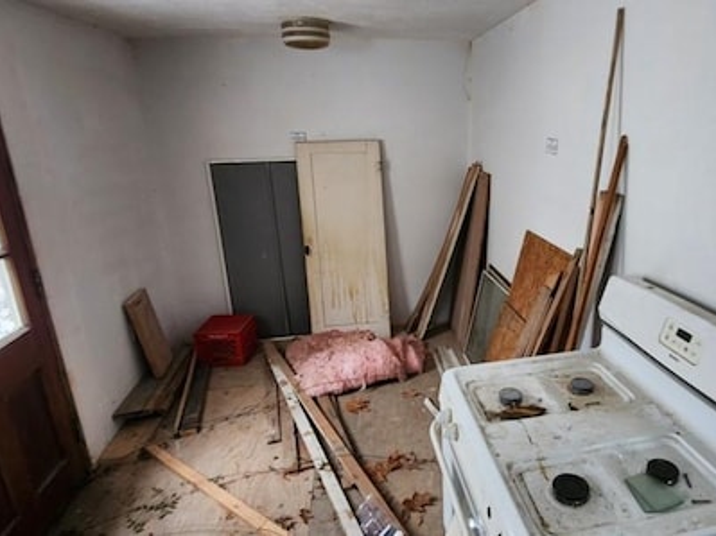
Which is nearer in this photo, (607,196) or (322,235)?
(607,196)

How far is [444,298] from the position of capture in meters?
4.00

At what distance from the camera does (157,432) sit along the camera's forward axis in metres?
3.00

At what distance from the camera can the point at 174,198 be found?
3776mm

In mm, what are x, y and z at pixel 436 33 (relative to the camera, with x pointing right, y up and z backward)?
(568, 1638, -3169)

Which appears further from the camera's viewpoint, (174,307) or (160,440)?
(174,307)

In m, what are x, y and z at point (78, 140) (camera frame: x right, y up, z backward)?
(-1.51, 0.70, -2.83)

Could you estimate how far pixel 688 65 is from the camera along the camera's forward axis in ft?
4.09

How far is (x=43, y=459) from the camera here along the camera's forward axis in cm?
243

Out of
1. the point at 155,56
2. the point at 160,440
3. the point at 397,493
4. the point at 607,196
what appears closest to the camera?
the point at 607,196

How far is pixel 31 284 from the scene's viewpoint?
2.40 m

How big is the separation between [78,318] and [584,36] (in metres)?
2.87

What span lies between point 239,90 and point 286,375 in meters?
2.10

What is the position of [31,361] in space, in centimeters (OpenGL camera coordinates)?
(-145, -42, -236)

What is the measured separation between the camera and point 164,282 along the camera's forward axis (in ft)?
12.6

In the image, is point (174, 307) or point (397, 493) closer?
point (397, 493)

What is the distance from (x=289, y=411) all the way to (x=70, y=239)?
5.09ft

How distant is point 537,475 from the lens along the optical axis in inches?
41.6

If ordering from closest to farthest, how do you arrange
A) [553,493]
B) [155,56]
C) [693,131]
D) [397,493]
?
[553,493] < [693,131] < [397,493] < [155,56]

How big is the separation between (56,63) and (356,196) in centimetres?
191

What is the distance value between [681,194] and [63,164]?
9.50ft

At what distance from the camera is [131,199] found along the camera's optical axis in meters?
3.42

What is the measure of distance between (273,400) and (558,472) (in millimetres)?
2431
